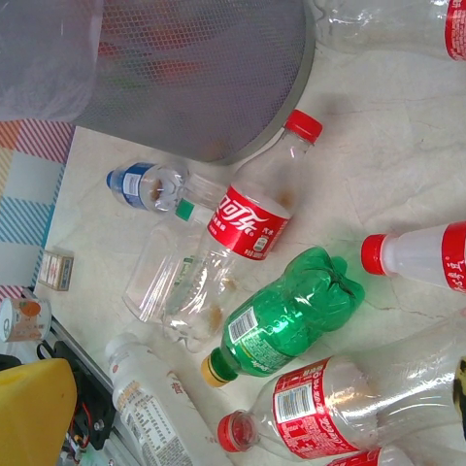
If the green bottle @ (285, 316) should be pushed away from the red-labelled bottle @ (368, 408), do the fingers go on its left or right side in the camera image?
Answer:
Right.
A lid slides in horizontally and hides the red-labelled bottle @ (368, 408) only after hiding the green bottle @ (285, 316). From which side of the image does it enter: right or left?
Answer:
Left.
If the robot must leave behind whichever item appears nearer the top of the photo, which of the red-labelled bottle @ (368, 408) or the green bottle @ (285, 316) does it take?
Answer:
The red-labelled bottle.
